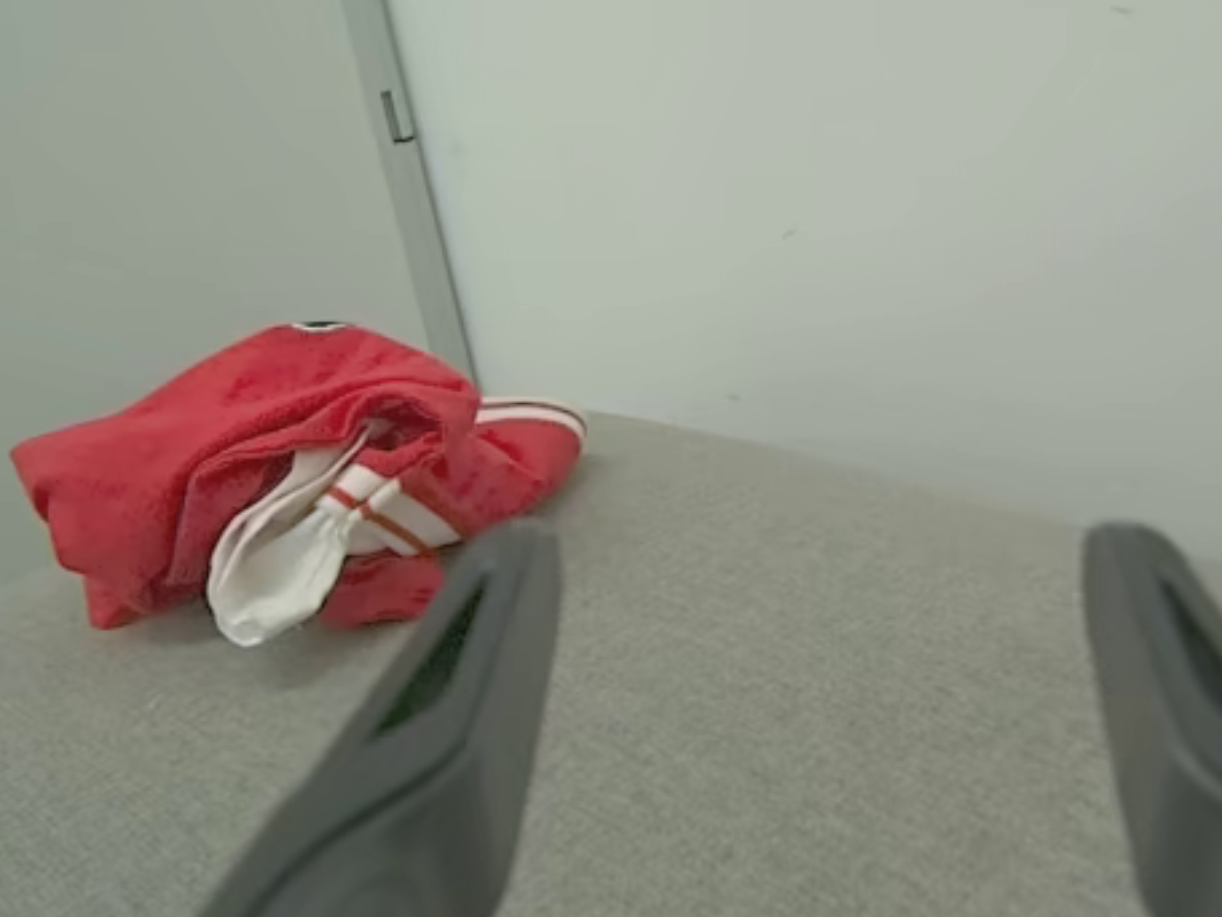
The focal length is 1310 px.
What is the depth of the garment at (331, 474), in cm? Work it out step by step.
Real size ≈ 14.6 cm
Opposite edges: (87, 591), (484, 402)
Apparent size = sqrt((484 - 87)^2 + (591 - 402)^2) = 440 px
Depth = focal length * real size / apparent size = 1310 * 14.6 / 440 = 43.5 cm
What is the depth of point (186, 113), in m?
0.81
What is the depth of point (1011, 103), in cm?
60.6
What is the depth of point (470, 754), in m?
0.08
